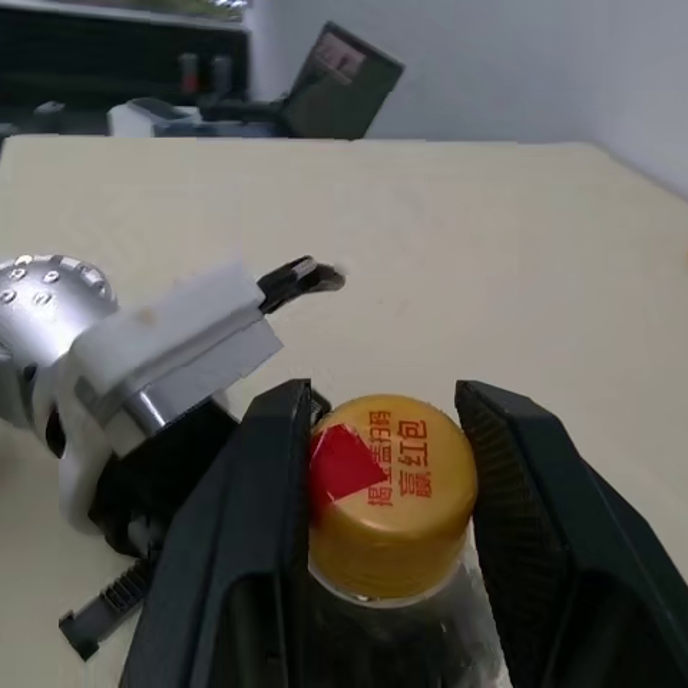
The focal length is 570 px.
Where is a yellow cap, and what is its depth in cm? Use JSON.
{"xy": [386, 541], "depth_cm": 7.7}
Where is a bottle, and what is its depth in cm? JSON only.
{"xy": [402, 617], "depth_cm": 9.8}
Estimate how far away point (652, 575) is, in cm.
6.1
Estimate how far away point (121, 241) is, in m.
0.438
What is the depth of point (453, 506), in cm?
7.9
